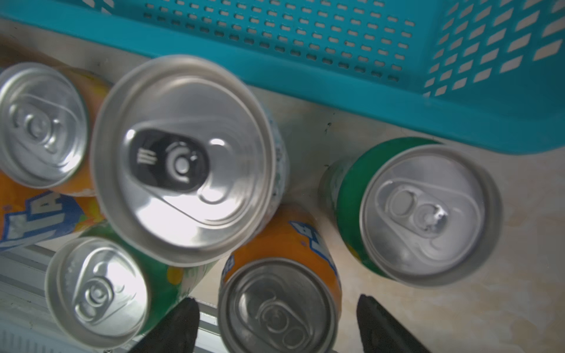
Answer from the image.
Need depth of the green can located at <428, 211> from the camera. Answer in a sentence. Answer: It's about 0.079 m away.
vertical gripper-frame offset to the green can located at <428, 211>? Tell me briefly. Answer: 0.044 m up relative to the gripper axis.
What is the up/down distance the TCP must travel in the tool frame to align with the tall silver can located at <183, 159>? Tell me briefly. Answer: 0.069 m up relative to the gripper axis.
Tell me which way, left or right, the TCP should go for the green can located at <428, 211>. Tell me briefly. Answer: Right, no doubt.
Which way must you shift to be aligned with the tall silver can located at <183, 159>: left or right? Tell me briefly. Answer: Going by the photo, left.
